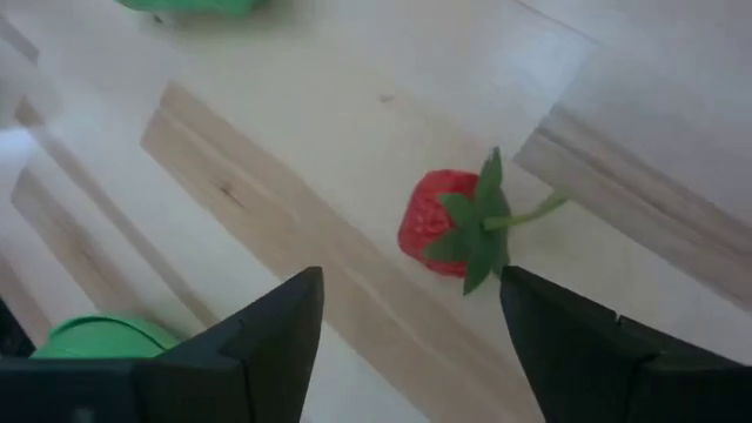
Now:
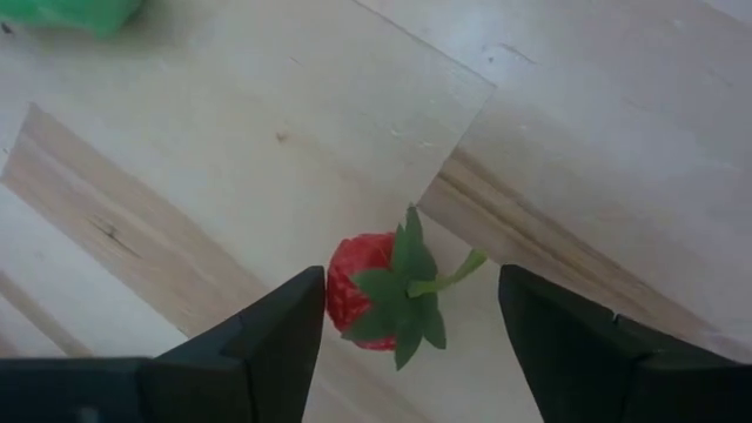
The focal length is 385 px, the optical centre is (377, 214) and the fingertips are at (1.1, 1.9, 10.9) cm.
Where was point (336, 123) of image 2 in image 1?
[438, 85]
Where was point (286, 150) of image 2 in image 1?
[388, 111]
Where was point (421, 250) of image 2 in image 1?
[498, 193]
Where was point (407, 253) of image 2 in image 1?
[485, 193]
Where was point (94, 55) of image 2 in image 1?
[227, 37]
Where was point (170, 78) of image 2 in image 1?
[292, 53]
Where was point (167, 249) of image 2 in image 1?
[272, 202]
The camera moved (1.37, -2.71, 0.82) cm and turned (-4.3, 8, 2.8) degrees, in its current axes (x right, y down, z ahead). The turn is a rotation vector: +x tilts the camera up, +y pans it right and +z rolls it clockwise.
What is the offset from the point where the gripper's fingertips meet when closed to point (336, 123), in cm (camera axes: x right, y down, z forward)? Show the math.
Match in image 1: (438, 85)
Lens distortion: small
Without the rotation = (438, 85) rotated by (4.3, -8, -2.8) degrees = (378, 52)
Shift in y = 52 - 123 = -71 px
Pixels from centre = 52 - 214 = -162 px
Depth = (focal length · move down - pixels from centre · move ahead) / shift = (385 · (-2.71) - (-162) · 0.82) / (-71) = (-1043.35 - (-132.84)) / (-71) = -910.51 / (-71) = 12.8 cm
Right of the camera = (x - centre x) · depth / focal length = (336 - 377) · 12.8 / 385 = -1.4 cm
Down from the camera = (y - centre y) · depth / focal length = (123 - 214) · 12.8 / 385 = -3.0 cm
Offset = (right, down, depth) - fingertips = (-1.4, -3.0, 12.8) - (1.1, 1.9, 10.9) = (-2.5, -4.9, 1.9) cm
Would the fingertips close on that exact spot? no
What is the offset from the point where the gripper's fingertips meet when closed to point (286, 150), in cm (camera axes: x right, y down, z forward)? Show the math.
Match in image 1: (388, 111)
Lens distortion: small
Without the rotation = (388, 111) rotated by (4.3, -8, -2.8) degrees = (328, 79)
Shift in y = 79 - 150 = -71 px
Pixels from centre = 79 - 214 = -135 px
Depth = (focal length · move down - pixels from centre · move ahead) / shift = (385 · (-2.71) - (-135) · 0.82) / (-71) = (-1043.35 - (-110.7)) / (-71) = -932.65 / (-71) = 13.1 cm
Right of the camera = (x - centre x) · depth / focal length = (286 - 377) · 13.1 / 385 = -3.1 cm
Down from the camera = (y - centre y) · depth / focal length = (150 - 214) · 13.1 / 385 = -2.2 cm
Offset = (right, down, depth) - fingertips = (-3.1, -2.2, 13.1) - (1.1, 1.9, 10.9) = (-4.2, -4.1, 2.2) cm
Would the fingertips close on that exact spot? no
